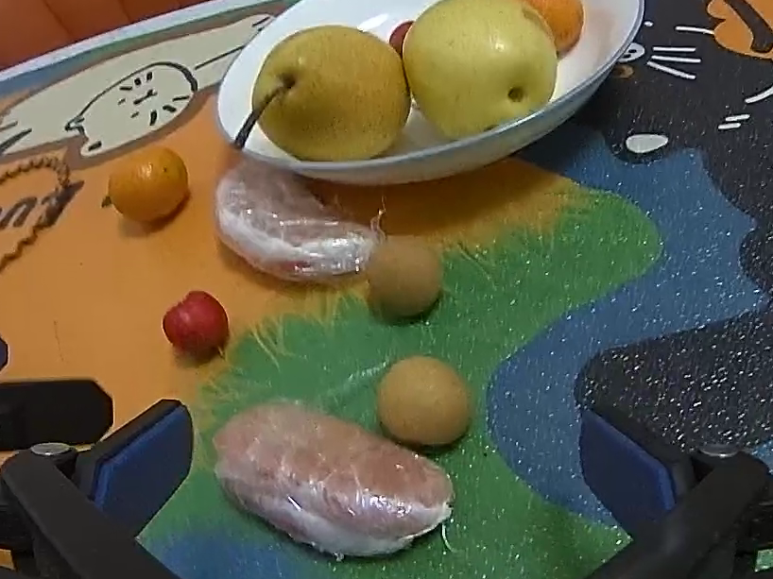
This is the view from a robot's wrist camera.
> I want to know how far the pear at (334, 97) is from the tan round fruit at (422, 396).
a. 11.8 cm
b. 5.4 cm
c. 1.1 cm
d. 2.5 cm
a. 11.8 cm
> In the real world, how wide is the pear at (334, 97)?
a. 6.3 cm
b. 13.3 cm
a. 6.3 cm
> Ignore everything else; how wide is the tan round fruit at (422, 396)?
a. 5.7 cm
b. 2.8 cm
b. 2.8 cm
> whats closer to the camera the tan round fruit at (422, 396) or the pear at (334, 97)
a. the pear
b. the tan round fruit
b. the tan round fruit
